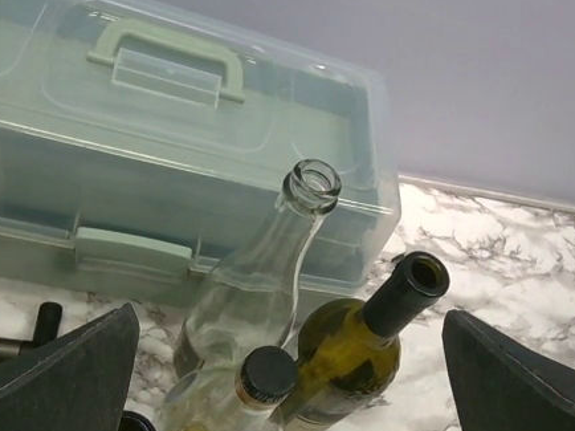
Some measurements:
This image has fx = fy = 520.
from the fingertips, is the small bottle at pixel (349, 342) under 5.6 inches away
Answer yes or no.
no

